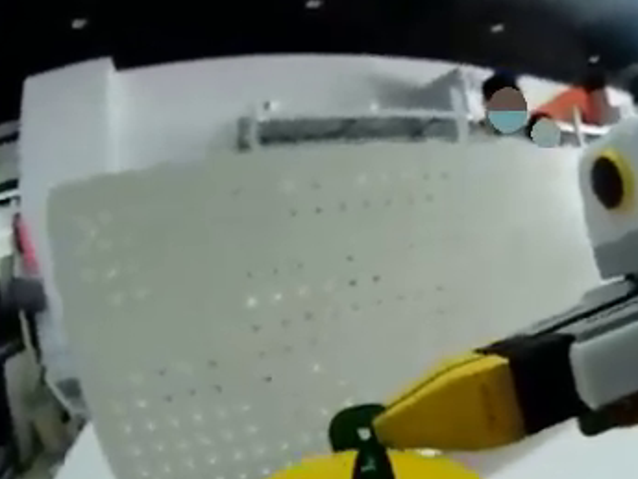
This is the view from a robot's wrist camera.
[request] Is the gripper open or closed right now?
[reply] It looks closed, with its yellow finger against a small dark green piece.
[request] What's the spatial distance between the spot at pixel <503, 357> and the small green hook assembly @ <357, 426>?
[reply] 5.1cm
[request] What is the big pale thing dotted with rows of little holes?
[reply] A white perforated board
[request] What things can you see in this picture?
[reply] White perforated board, yellow gripper parts, small dark green piece, white and grey robot part, people in the background
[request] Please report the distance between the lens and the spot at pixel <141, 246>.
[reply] 33.9cm
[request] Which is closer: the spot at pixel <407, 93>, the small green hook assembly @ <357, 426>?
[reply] the small green hook assembly @ <357, 426>
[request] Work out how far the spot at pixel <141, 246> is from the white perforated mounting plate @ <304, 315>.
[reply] 17.0cm
